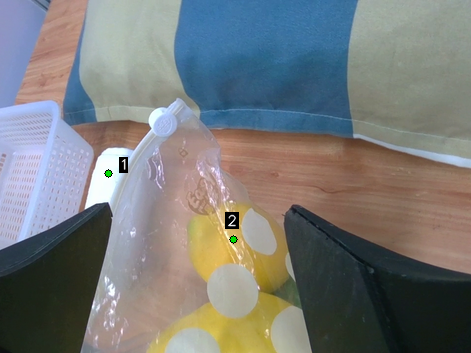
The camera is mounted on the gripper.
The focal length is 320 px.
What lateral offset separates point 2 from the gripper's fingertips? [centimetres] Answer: right 2.2
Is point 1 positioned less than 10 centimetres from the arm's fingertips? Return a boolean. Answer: false
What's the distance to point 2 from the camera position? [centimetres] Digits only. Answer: 18.8
